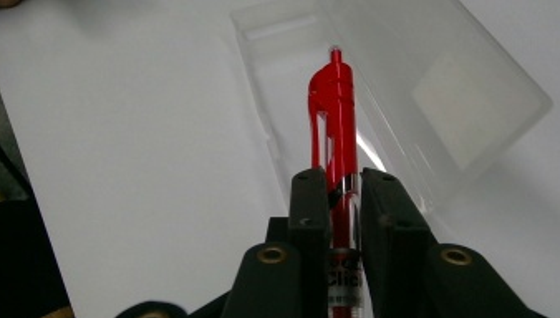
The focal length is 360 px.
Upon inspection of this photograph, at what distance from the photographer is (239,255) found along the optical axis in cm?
20.1

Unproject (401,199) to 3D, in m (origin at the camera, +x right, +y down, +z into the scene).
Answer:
(0.028, 0.009, 0.079)

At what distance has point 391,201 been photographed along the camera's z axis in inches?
3.10

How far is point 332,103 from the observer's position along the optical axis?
105 millimetres

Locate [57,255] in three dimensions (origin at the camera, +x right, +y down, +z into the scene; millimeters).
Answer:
(-131, 58, 220)

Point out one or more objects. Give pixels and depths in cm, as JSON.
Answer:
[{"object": "red pen", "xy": [335, 121], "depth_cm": 10.1}]

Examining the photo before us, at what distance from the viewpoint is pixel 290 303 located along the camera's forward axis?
55mm

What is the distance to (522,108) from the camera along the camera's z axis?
0.446ft

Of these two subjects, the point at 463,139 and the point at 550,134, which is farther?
the point at 550,134

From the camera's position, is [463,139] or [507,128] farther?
[463,139]

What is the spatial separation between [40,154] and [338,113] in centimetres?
25.2

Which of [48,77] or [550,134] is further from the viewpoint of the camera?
[48,77]

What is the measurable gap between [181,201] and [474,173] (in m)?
0.166

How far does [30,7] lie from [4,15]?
0.083ft

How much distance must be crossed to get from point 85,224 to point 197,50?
161 millimetres

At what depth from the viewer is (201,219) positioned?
0.218 meters

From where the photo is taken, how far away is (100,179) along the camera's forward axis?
248 mm

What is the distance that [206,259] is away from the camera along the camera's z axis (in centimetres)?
20.4
